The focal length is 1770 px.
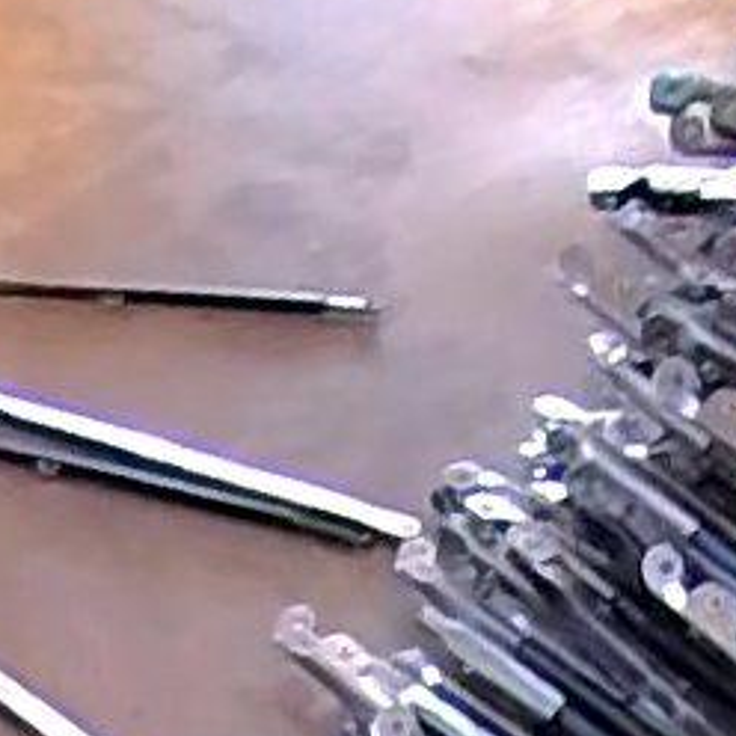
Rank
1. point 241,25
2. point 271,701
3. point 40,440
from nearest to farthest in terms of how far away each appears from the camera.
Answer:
point 271,701 < point 40,440 < point 241,25

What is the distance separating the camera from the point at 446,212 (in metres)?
0.364

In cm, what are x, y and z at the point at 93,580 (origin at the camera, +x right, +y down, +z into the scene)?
(-4.6, 3.6, 29.6)

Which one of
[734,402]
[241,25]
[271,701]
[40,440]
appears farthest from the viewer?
[241,25]

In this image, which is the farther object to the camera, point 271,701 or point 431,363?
point 431,363

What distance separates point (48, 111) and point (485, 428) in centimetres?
13.3

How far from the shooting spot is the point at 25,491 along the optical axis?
31.1 cm

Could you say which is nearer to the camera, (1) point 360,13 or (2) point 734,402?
(2) point 734,402

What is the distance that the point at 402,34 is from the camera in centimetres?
41.5

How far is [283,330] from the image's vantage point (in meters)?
0.337

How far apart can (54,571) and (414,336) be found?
0.276 feet

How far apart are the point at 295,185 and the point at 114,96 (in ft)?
0.170

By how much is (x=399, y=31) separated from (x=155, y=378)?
129 mm

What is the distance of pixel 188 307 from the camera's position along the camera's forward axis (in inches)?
13.43

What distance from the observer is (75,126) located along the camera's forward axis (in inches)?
15.19

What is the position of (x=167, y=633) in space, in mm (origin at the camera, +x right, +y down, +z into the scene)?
(-33, 43, 288)

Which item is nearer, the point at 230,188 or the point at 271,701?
the point at 271,701

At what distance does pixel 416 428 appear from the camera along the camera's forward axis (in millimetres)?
324

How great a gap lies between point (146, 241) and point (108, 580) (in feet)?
0.276

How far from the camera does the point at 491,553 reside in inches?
10.76

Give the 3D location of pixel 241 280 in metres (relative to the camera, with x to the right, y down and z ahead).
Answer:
(-0.025, -0.017, 0.349)

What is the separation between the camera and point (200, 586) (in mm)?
294

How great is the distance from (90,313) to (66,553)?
0.198ft
